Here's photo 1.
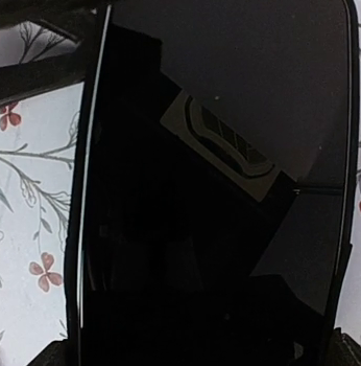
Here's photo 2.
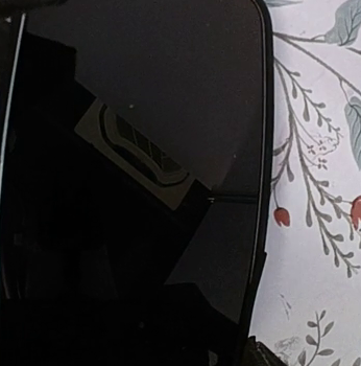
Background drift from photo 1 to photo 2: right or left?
left
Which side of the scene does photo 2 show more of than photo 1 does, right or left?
right
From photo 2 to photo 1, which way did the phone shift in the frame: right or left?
right
